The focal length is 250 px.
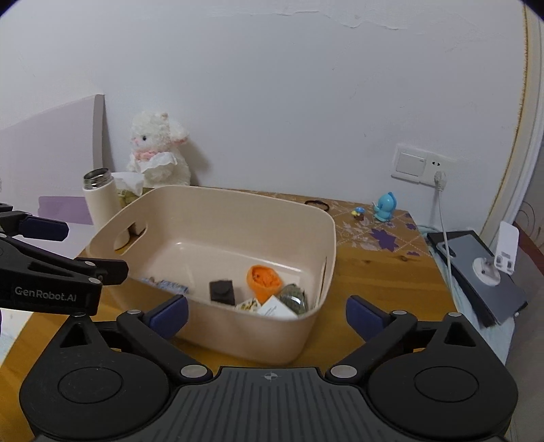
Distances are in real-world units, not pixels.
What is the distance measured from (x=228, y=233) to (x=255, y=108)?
0.311 m

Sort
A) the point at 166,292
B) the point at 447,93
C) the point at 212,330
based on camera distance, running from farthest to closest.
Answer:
the point at 447,93 → the point at 212,330 → the point at 166,292

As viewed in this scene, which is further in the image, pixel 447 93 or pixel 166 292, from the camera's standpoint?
pixel 447 93

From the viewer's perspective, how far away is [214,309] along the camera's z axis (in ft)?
0.706

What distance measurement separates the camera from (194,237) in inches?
17.46

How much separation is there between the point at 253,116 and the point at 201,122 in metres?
0.130

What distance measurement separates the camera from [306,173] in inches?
24.00

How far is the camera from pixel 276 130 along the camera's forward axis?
1.818 ft

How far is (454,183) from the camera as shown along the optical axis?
0.553 metres

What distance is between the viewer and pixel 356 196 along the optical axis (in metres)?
0.627

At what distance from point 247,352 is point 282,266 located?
18.0 centimetres

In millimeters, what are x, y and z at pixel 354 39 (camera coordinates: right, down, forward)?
(182, -429, 400)

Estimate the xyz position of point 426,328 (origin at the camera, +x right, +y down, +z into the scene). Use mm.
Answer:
(58, 33, 78)

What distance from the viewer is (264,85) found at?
0.493 metres

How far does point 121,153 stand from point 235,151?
35.2cm

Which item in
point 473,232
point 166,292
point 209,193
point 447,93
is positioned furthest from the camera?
point 473,232

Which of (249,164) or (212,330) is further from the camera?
(249,164)

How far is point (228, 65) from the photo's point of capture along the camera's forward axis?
469 millimetres

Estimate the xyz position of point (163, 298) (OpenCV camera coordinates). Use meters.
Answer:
(-0.106, 0.058, 0.232)

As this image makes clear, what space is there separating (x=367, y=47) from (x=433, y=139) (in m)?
0.275

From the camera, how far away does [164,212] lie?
41.1 centimetres

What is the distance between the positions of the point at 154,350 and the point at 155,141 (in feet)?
1.765

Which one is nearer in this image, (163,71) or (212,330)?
(212,330)
